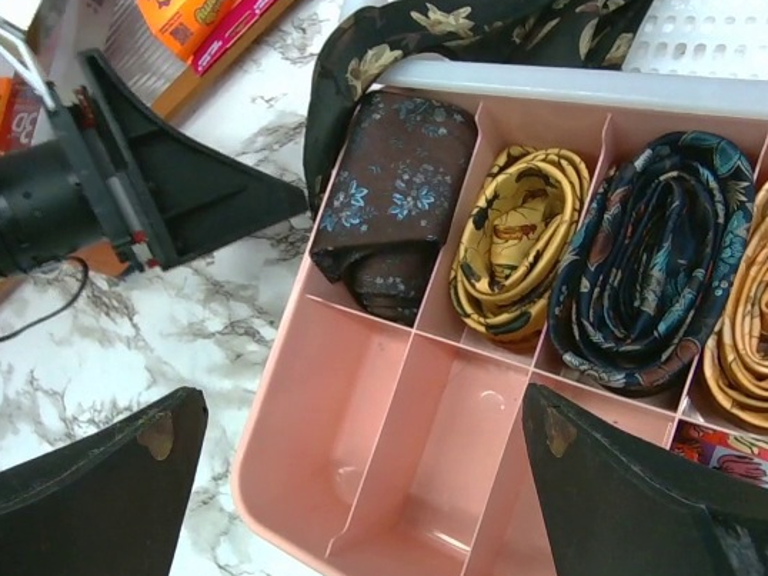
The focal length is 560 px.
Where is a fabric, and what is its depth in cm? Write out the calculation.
Pixel: (647, 270)
Opposite edges: (595, 380), (717, 136)
Size in the image = sqrt((717 - 595)^2 + (380 - 136)^2) = 273 px
Real size ≈ 10.8 cm
Distance = focal length * real size / size in the image = 560 * 10.8 / 273 = 22.2 cm
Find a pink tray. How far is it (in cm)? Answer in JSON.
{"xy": [381, 465], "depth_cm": 28.1}
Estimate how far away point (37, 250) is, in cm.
27.6
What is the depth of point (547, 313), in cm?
23.8
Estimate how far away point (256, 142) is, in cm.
43.3
